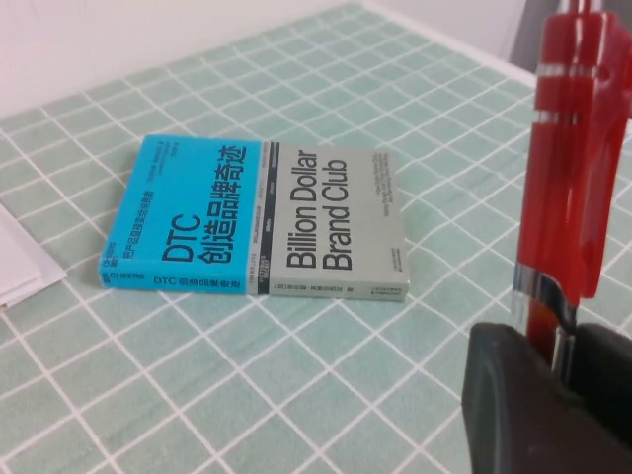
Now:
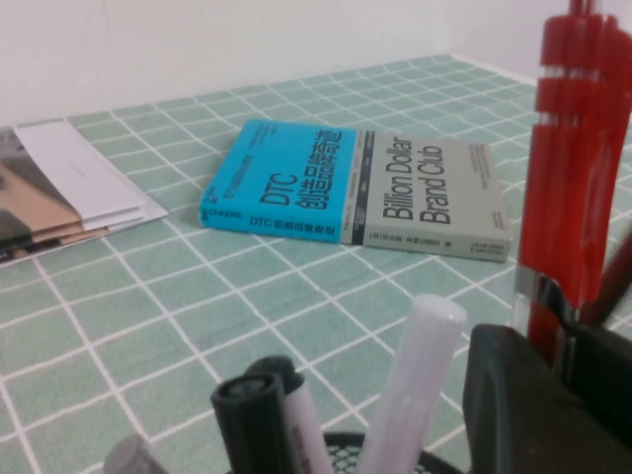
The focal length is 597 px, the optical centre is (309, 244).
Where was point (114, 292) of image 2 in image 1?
[19, 389]
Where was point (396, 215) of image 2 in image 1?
[300, 263]
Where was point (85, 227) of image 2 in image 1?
out of view
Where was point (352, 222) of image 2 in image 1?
[256, 276]
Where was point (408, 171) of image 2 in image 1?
[312, 198]
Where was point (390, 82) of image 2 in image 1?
[298, 51]
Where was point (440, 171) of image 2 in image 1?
[344, 195]
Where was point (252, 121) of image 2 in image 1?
[151, 138]
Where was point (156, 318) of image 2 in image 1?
[64, 418]
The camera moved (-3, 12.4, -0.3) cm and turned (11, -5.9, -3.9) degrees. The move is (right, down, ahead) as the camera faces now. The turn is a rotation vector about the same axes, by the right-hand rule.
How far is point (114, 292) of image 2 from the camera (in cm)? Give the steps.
In image 1: (19, 389)
Lens distortion: small
Without the rotation = (19, 389) rotated by (-11, 5.9, 3.9) degrees = (63, 489)
Shift in y = 489 - 292 = 197 px
Pixels from centre = 489 - 244 = 245 px
Depth = (focal length * move down - pixels from centre * move ahead) / shift = (597 * 12.4 - 245 * (-0.3)) / 197 = (7402.8 - (-73.5)) / 197 = 7476.3 / 197 = 38.0 cm
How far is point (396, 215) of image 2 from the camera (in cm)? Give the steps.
In image 1: (300, 263)
Lens distortion: small
Without the rotation = (300, 263) rotated by (-11, 5.9, 3.9) degrees = (357, 382)
Shift in y = 382 - 215 = 167 px
Pixels from centre = 382 - 244 = 138 px
Depth = (focal length * move down - pixels from centre * move ahead) / shift = (597 * 12.4 - 138 * (-0.3)) / 167 = (7402.8 - (-41.4)) / 167 = 7444.2 / 167 = 44.6 cm
